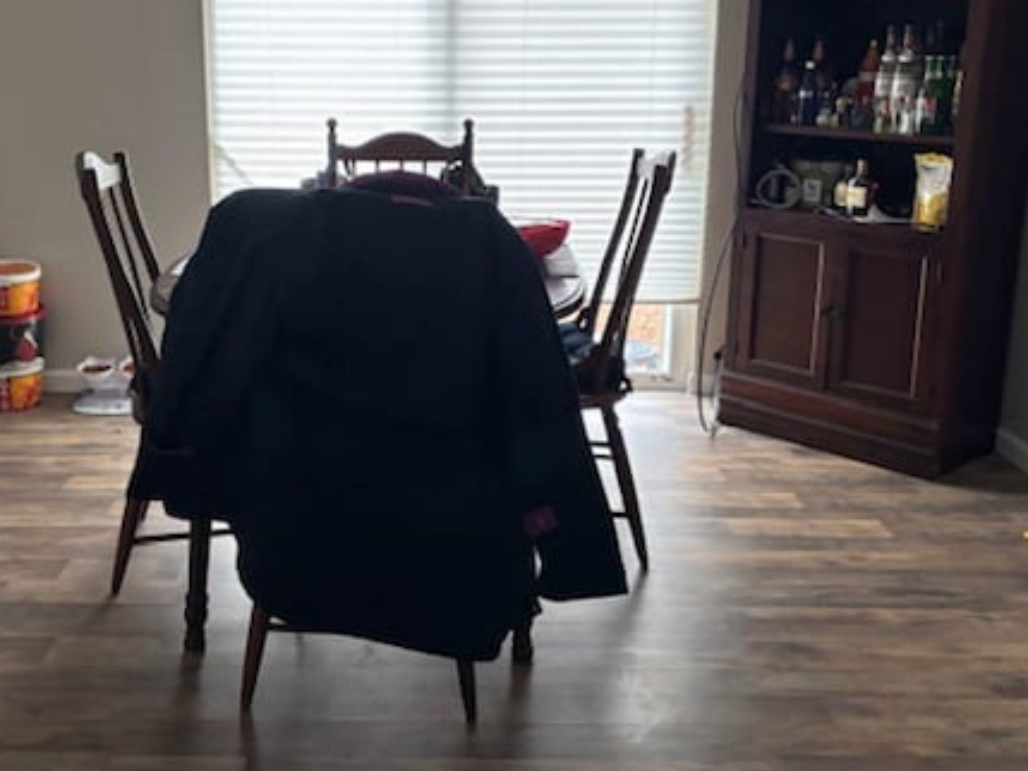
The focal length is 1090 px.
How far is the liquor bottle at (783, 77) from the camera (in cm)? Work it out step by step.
Endpoints: (791, 39), (780, 124)
Physical size ≈ 27.5 cm
Size in the image = √((791 - 780)² + (124 - 39)²) = 86 px
Distance = focal length × physical size / size in the image = 1090 × 27.5 / 86 = 348.5 cm
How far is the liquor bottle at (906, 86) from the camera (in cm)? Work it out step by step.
Endpoints: (912, 25), (898, 133)
Physical size ≈ 32.6 cm
Size in the image = √((912 - 898)² + (133 - 25)²) = 109 px
Distance = focal length × physical size / size in the image = 1090 × 32.6 / 109 = 326.0 cm
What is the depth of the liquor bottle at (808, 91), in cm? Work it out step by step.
Endpoints: (809, 58), (806, 125)
Physical size ≈ 21.3 cm
Size in the image = √((809 - 806)² + (125 - 58)²) = 67 px
Distance = focal length × physical size / size in the image = 1090 × 21.3 / 67 = 346.5 cm
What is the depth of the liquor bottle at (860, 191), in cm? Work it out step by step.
Endpoints: (861, 158), (855, 217)
Physical size ≈ 18.3 cm
Size in the image = √((861 - 855)² + (217 - 158)²) = 59 px
Distance = focal length × physical size / size in the image = 1090 × 18.3 / 59 = 338.1 cm
